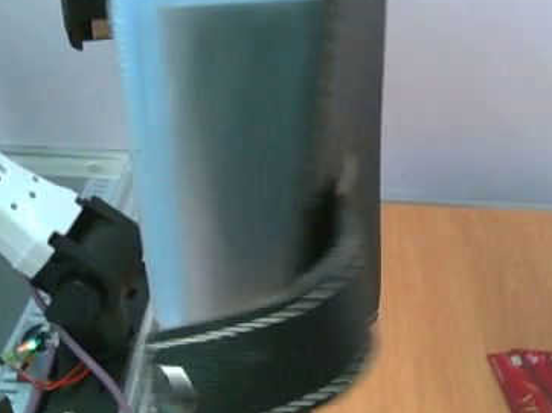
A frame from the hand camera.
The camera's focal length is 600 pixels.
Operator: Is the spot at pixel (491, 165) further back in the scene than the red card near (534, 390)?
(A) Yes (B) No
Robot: A
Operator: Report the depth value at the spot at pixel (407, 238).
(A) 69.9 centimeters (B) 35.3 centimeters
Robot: A
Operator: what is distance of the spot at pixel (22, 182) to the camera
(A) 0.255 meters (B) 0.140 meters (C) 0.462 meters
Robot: C
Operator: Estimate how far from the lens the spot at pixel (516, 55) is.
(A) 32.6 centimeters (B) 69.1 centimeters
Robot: B
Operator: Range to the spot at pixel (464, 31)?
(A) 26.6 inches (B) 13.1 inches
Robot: A
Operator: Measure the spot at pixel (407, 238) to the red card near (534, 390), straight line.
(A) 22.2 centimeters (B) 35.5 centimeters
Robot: A
